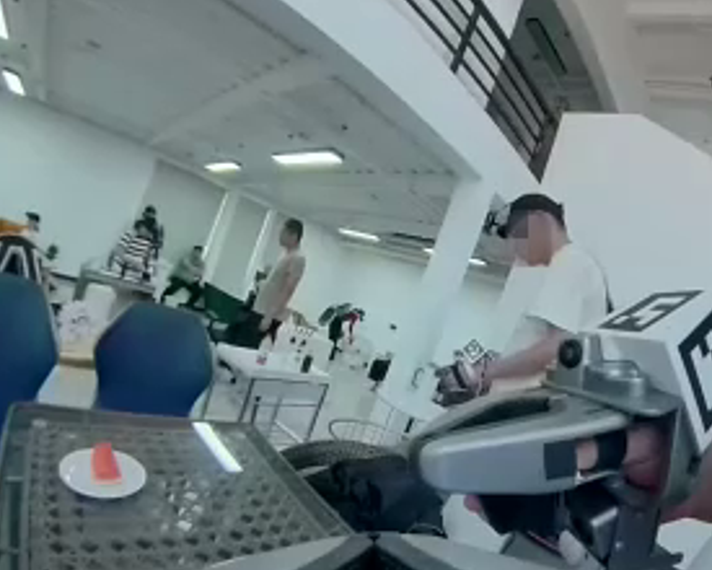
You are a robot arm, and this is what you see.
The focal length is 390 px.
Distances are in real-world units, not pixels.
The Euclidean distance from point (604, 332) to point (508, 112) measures 4.03 metres.
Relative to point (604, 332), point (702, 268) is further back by 2.31 metres.
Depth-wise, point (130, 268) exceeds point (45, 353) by 2.76 metres.
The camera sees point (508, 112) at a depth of 3.59 metres.
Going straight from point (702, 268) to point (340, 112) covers 3.32 metres.
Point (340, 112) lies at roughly 3.47 metres from the camera.
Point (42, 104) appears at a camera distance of 4.45 metres.
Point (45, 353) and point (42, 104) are 5.52 metres apart.
